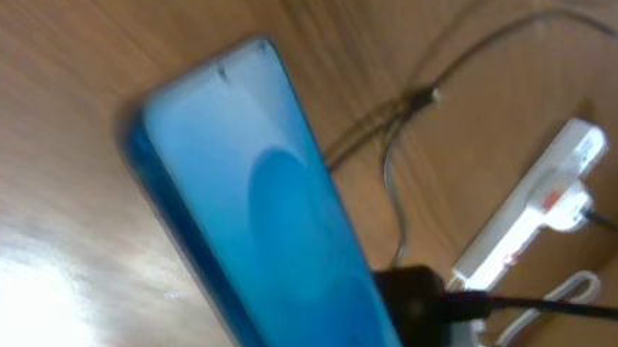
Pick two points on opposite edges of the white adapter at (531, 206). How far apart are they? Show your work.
Physical span: about 6.1 cm
Opposite edges: (512, 191), (561, 230)
Span in pixels = sqrt((561 - 512)^2 + (230 - 191)^2) = 63 px
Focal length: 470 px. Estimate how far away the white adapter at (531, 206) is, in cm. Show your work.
Distance = focal length * physical span / span in pixels = 470 * 6.1 / 63 = 45.5 cm
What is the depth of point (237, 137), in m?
0.113
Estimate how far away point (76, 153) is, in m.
0.237
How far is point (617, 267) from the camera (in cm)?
82.7
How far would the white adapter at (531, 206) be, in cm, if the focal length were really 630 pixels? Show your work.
Distance = focal length * physical span / span in pixels = 630 * 6.1 / 63 = 61.0 cm
